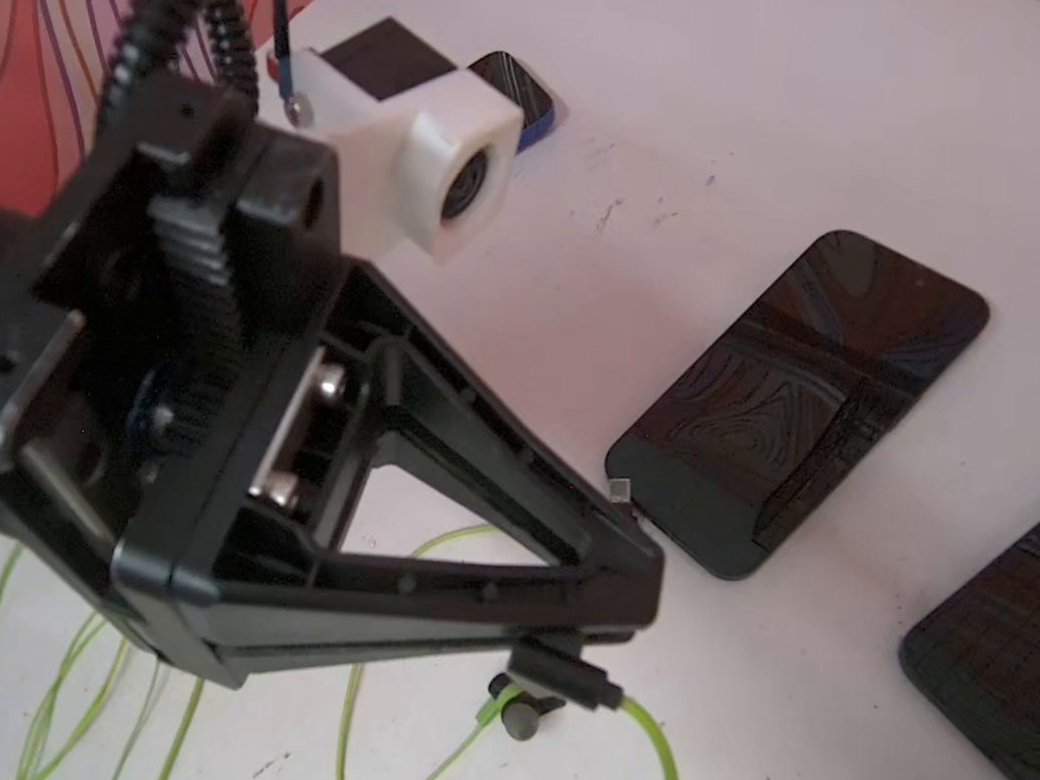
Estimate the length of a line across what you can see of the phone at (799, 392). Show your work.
Physical size ~ 7.3 cm
Edges: (730, 326), (865, 456)
Size in the image = sqrt((865 - 730)**2 + (456 - 326)**2) = 187 px
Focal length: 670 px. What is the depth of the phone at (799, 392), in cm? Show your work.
Distance = focal length * physical size / size in the image = 670 * 7.3 / 187 = 26.2 cm
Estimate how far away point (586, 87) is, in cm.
38.6
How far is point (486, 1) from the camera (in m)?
0.442
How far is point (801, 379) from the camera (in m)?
0.275
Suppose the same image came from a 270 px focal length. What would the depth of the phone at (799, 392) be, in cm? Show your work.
Distance = focal length * physical size / size in the image = 270 * 7.3 / 187 = 10.5 cm
